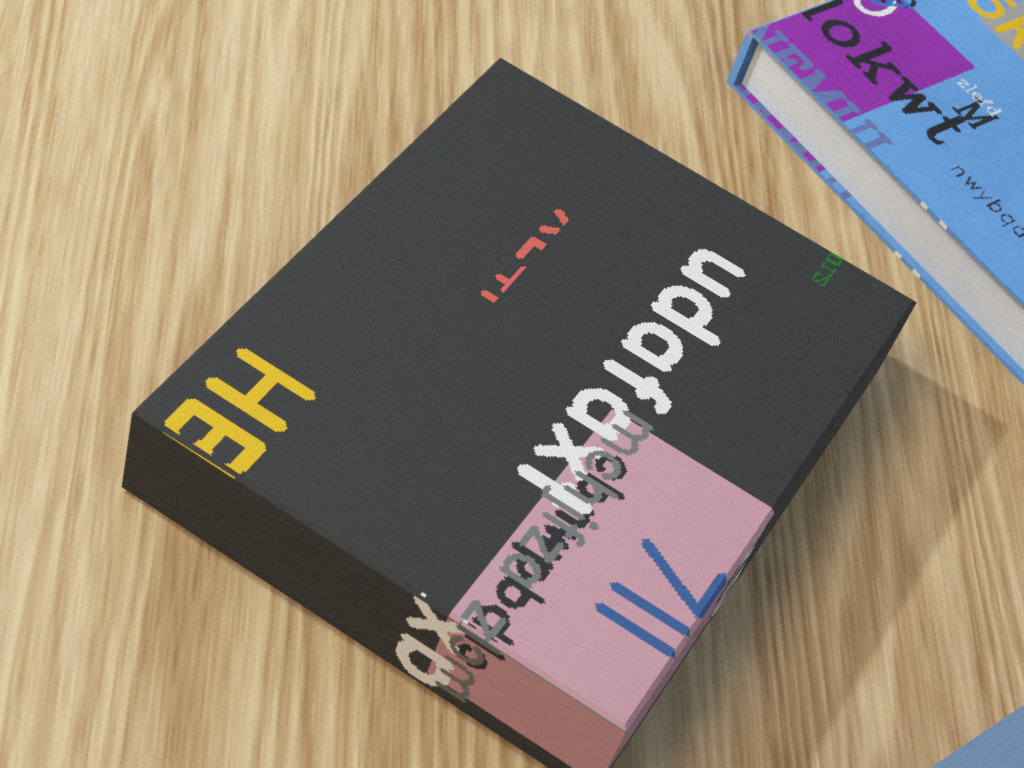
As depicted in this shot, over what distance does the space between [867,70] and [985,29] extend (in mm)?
36

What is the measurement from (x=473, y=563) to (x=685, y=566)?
3.5cm

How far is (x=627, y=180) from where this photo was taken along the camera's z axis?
1.278 feet

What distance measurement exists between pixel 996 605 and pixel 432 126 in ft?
0.44

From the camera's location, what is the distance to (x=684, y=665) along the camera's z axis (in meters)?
0.35

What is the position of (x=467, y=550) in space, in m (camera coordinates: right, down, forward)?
(-0.007, 0.026, 0.328)

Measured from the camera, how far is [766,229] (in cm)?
39.0

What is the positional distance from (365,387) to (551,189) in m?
0.06

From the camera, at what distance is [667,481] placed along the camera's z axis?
0.35 meters

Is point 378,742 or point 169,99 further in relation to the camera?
point 169,99

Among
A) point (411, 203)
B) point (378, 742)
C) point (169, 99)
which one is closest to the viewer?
point (378, 742)

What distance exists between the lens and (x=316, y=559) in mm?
330

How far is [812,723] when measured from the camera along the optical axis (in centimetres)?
34.9

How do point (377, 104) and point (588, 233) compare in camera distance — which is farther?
point (377, 104)

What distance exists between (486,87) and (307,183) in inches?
1.53

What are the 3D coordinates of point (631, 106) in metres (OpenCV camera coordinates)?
(0.025, -0.058, 0.436)

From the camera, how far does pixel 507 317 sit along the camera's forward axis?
0.36 meters

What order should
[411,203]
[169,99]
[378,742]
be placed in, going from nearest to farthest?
[378,742]
[411,203]
[169,99]

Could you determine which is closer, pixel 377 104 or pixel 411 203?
pixel 411 203

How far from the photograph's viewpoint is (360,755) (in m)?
0.33

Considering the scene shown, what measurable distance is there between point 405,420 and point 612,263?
0.183 feet

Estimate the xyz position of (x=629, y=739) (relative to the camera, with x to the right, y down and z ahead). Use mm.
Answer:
(19, 57, 335)

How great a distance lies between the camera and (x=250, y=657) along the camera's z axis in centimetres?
33.3
